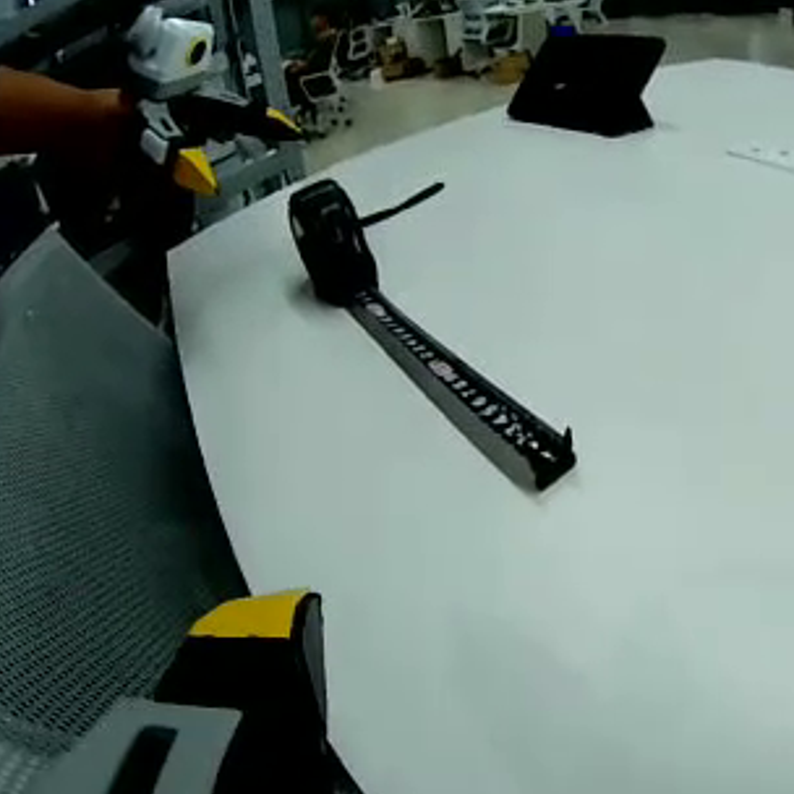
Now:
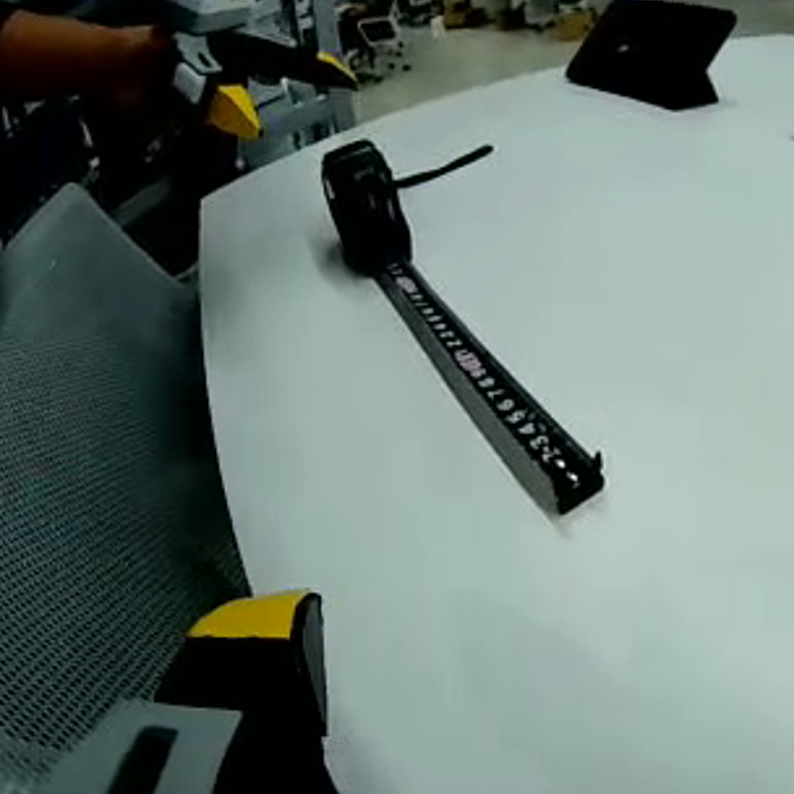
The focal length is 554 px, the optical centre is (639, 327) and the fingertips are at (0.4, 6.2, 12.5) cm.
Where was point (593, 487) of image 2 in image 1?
[567, 463]
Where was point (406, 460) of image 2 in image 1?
[388, 462]
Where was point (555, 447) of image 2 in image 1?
[527, 432]
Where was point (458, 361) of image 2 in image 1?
[431, 369]
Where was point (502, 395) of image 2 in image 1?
[475, 394]
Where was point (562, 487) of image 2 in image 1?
[538, 464]
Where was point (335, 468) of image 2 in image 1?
[322, 477]
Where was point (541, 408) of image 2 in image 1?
[512, 401]
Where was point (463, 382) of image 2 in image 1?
[437, 387]
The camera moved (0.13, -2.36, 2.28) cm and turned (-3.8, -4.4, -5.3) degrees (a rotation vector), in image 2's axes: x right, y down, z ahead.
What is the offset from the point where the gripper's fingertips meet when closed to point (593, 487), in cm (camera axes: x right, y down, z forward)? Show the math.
Match in image 1: (567, 463)
Lens distortion: small
Without the rotation = (567, 463) rotated by (3.8, 4.4, 5.3) degrees = (600, 419)
Parallax in y = 419 - 487 = -68 px
Pixels from centre = 419 - 327 = 92 px
Depth = (focal length * move down - pixels from centre * move ahead) / parallax = (554 * (-2.36) - 92 * 2.28) / (-68) = (-1307.44 - 209.76) / (-68) = -1517.2 / (-68) = 22.3 cm
Right of the camera: about -1.9 cm
Down from the camera: about 6.7 cm
From the fingertips = (right, down, depth) - fingertips = (-1.9, 6.7, 22.3) - (0.4, 6.2, 12.5) = (-2.3, 0.5, 9.8) cm
Would closing now pinch that exact spot? no
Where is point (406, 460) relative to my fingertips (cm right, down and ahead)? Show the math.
Match in image 1: (388, 462)
Lens distortion: large, but it mostly cancels out here
Without the rotation = (388, 462) rotated by (3.8, 4.4, 5.3) degrees = (431, 399)
Parallax in y = 399 - 460 = -61 px
Pixels from centre = 399 - 327 = 72 px
Depth = (focal length * move down - pixels from centre * move ahead) / parallax = (554 * (-2.36) - 72 * 2.28) / (-61) = (-1307.44 - 164.16) / (-61) = -1471.6 / (-61) = 24.1 cm
Right of the camera: about -11.0 cm
Down from the camera: about 6.3 cm
From the fingertips = (right, down, depth) - fingertips = (-11.0, 6.3, 24.1) - (0.4, 6.2, 12.5) = (-11.4, 0.1, 11.6) cm
Would closing now pinch that exact spot? no
